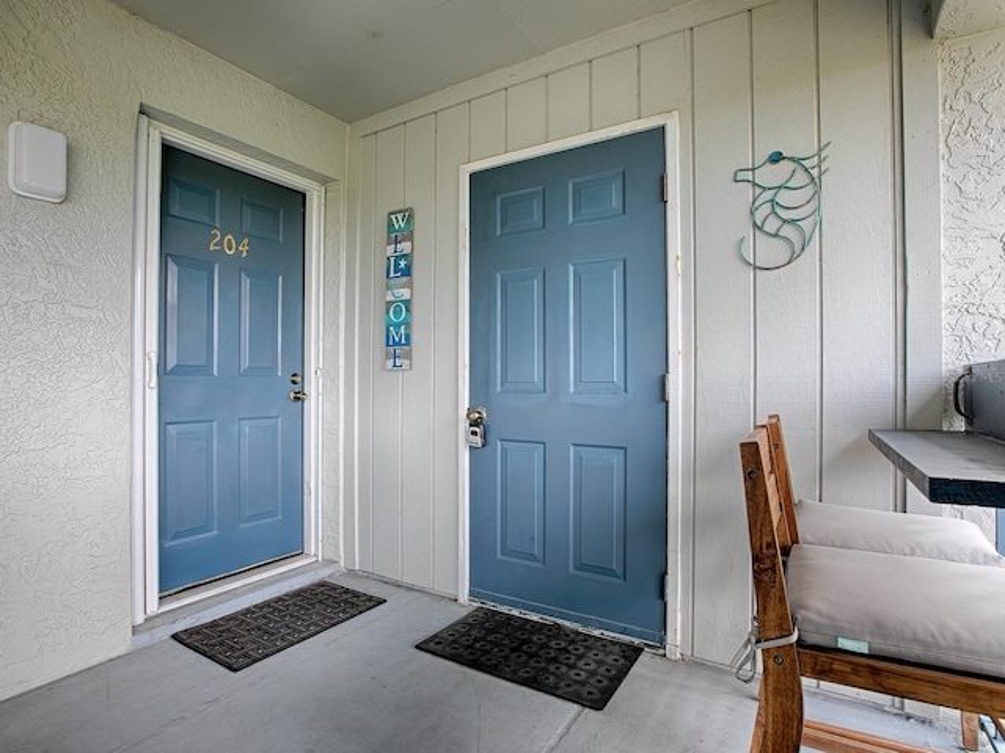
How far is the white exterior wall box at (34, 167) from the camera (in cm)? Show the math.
Edges: (37, 124), (37, 200)
True span ≈ 25.8 cm
Span in the image = 200 - 124 = 76 px
Focal length ≈ 530 px
Distance = focal length × true span / span in the image = 530 × 25.8 / 76 = 179.9 cm
